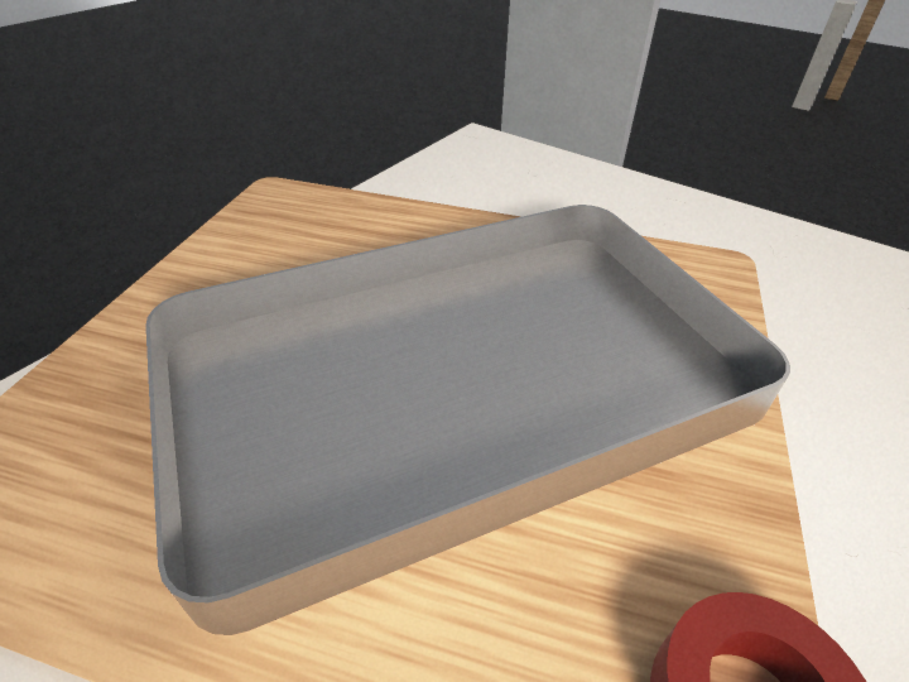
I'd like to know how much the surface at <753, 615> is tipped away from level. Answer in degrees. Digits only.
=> 0
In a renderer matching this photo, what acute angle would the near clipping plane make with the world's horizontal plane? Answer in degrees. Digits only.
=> 47
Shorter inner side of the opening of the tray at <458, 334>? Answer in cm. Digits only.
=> 15.1
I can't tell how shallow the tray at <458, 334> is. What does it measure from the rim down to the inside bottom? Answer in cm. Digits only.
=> 2.3
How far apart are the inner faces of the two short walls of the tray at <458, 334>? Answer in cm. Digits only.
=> 24.5
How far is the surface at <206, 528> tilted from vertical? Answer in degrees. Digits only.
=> 90
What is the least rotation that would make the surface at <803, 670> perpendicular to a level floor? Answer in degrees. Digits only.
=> 0
